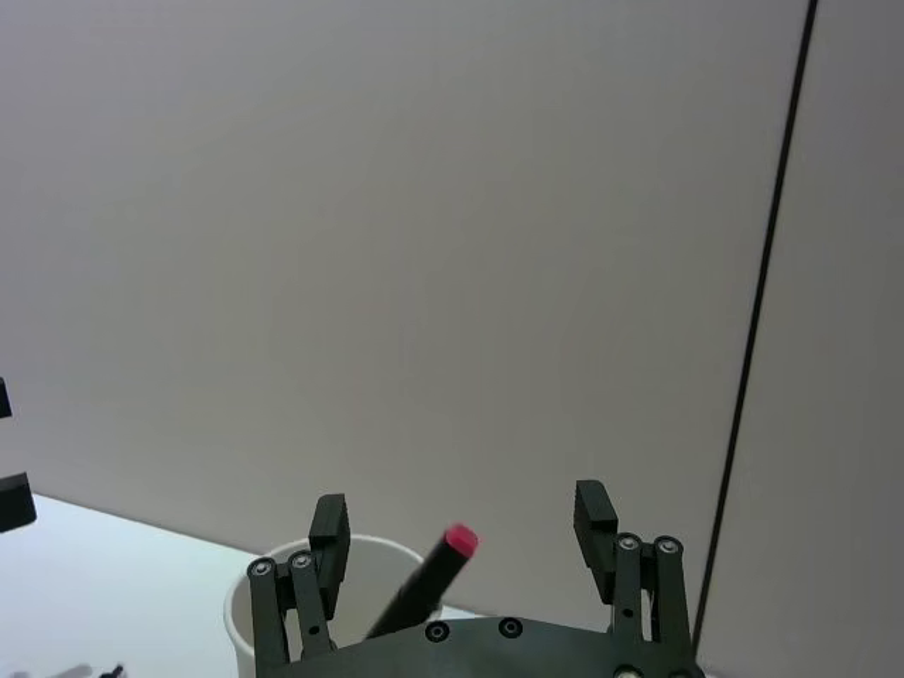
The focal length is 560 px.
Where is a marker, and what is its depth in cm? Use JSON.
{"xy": [418, 596], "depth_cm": 21.7}
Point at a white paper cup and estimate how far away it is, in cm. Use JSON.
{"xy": [382, 564], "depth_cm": 26.6}
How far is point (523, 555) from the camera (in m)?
0.368
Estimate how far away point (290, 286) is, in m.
0.378
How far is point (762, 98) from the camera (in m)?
0.264
